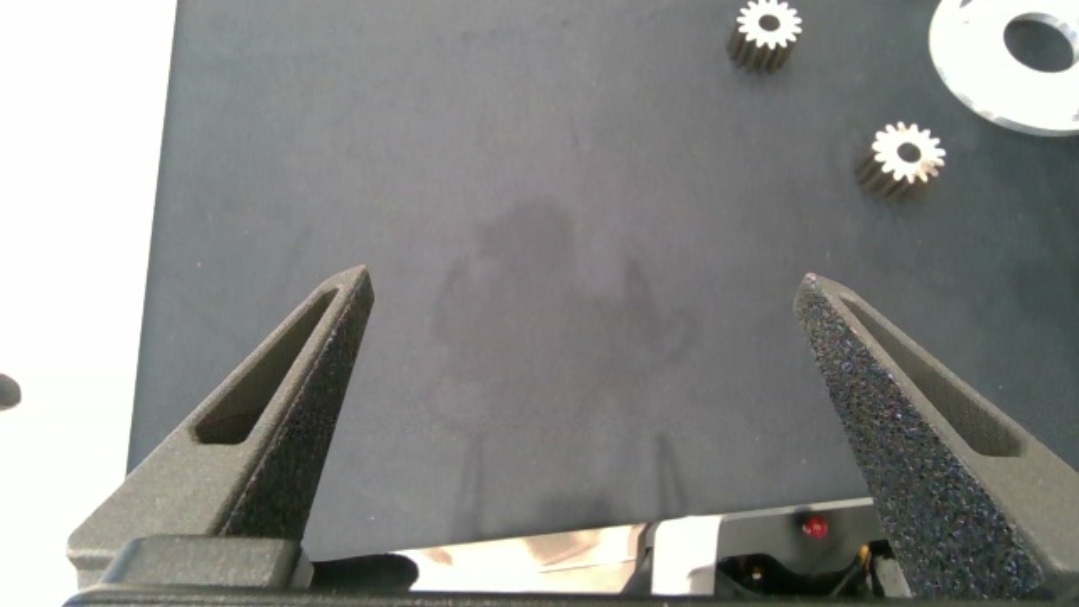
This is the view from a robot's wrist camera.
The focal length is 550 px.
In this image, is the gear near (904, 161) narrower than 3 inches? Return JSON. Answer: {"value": true}
